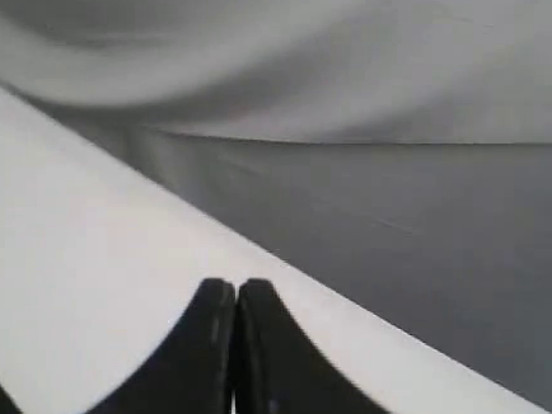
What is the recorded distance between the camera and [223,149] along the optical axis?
1.149 metres

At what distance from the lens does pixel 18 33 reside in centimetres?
110.3

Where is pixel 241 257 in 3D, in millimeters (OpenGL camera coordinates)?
(-41, -59, -741)

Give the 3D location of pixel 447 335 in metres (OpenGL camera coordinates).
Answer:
(0.296, -0.224, -1.136)

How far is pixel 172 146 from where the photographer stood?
1178 millimetres

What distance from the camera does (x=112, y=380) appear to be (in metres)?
0.559

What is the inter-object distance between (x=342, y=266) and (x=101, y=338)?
645mm

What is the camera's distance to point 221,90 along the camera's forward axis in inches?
39.78

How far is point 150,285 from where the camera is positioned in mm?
672

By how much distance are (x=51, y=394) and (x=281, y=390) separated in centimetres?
51.6

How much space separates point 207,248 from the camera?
74.6 cm

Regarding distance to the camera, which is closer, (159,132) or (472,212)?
(472,212)

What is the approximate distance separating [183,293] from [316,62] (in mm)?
441

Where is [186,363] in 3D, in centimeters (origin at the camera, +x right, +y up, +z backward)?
(-1.2, -2.1, -8.3)

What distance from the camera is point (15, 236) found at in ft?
2.296

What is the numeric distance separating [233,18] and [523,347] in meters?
0.708

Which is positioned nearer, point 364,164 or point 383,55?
point 383,55

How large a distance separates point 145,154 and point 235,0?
394 millimetres

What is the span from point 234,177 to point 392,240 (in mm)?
308

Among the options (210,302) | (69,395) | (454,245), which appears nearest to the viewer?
(210,302)

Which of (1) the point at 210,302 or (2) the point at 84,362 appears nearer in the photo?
(1) the point at 210,302

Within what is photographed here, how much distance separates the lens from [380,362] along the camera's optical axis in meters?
0.636

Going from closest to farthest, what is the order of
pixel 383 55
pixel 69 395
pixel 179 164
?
pixel 69 395 < pixel 383 55 < pixel 179 164
